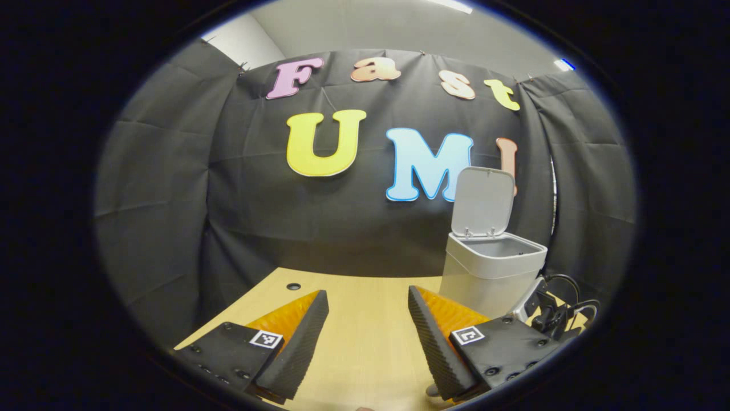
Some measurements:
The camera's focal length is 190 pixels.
The point at column 455, row 112 is how far from the camera?
75.8 cm
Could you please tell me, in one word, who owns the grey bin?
Unknown
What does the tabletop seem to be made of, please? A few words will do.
Light wood or wood laminate
How far does the point at column 222, row 158 lie from the point of view of this shot?
71.4 cm
Where along the depth axis is the bin at column 493, row 274, counting from the camera?
28.5 cm
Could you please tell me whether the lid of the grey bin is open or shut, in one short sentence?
The lid of the bin is open.
